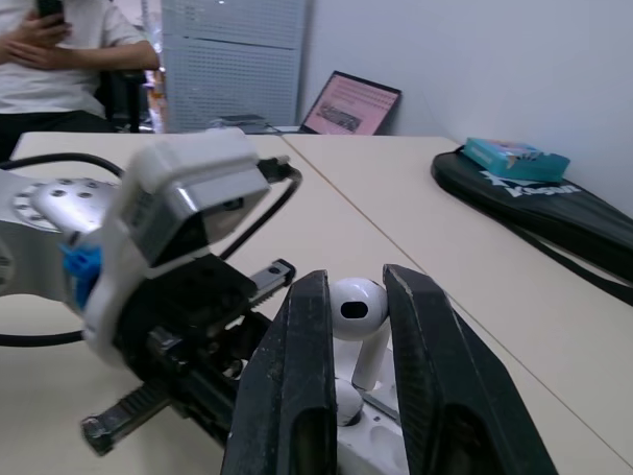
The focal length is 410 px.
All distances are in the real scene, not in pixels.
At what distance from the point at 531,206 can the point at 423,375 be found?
0.57 meters

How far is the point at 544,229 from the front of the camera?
545mm

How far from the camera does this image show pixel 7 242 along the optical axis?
0.653 ft

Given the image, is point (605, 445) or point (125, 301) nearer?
point (125, 301)

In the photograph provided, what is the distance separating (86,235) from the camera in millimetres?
190

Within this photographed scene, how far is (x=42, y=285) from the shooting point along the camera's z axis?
0.21 metres

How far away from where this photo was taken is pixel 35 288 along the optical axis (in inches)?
8.47

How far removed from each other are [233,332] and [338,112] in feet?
3.81

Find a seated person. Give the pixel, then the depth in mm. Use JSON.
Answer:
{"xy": [63, 47], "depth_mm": 1055}

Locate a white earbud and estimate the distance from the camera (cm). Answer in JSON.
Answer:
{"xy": [357, 308], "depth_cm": 9.5}

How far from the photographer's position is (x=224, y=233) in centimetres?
16.6

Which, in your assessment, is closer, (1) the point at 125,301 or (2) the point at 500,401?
(2) the point at 500,401

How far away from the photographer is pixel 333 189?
1.922ft

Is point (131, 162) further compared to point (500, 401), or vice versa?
point (131, 162)

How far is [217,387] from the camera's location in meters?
0.15

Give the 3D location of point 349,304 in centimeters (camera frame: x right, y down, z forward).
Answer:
(0.8, 1.6, 9.5)

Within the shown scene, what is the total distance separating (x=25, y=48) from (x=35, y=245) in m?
1.11

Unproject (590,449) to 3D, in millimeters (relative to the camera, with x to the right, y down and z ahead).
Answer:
(185, 143, 268)

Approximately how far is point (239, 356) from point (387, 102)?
1.04 metres
